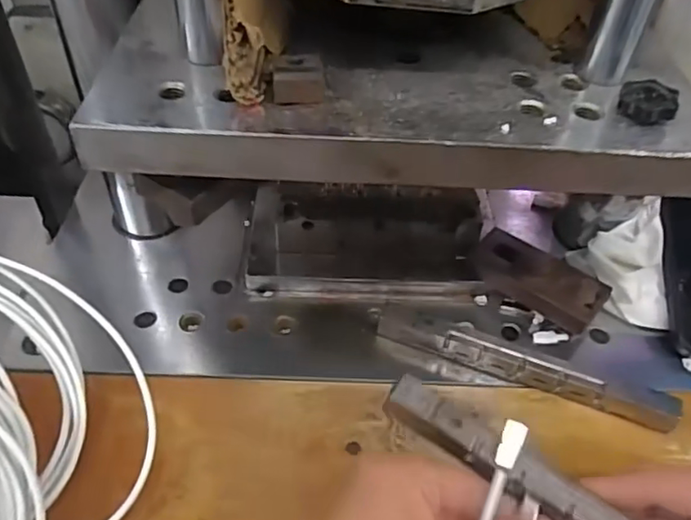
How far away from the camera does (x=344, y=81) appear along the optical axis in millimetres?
272

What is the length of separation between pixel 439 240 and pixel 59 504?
273 millimetres

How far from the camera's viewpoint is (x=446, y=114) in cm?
25.9

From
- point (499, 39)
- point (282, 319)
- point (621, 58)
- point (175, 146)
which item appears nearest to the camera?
point (175, 146)

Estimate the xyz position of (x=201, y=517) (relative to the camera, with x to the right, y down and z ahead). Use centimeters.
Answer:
(-7.4, 13.2, 30.4)

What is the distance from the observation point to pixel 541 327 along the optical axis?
0.399 metres

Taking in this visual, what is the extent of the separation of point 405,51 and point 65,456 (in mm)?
266

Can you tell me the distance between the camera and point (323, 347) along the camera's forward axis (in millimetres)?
391

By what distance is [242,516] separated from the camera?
12.09 inches

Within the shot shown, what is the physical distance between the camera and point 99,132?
0.800ft

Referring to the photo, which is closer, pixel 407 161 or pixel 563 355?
pixel 407 161

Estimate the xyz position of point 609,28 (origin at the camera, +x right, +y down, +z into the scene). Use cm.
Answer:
(12.1, -10.6, 27.0)

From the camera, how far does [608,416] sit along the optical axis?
1.139 ft

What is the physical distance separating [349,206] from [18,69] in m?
0.222

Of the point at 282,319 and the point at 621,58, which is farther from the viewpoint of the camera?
the point at 282,319

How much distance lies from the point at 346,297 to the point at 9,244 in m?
0.285

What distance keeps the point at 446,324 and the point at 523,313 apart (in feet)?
0.209

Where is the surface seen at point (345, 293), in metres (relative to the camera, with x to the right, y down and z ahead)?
(0.000, 0.023, 0.409)

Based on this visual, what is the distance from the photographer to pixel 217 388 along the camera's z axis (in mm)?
348

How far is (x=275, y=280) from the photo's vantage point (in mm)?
409

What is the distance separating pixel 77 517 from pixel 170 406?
0.072m

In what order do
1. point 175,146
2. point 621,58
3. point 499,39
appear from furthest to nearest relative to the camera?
1. point 499,39
2. point 621,58
3. point 175,146

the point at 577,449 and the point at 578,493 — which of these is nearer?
the point at 578,493
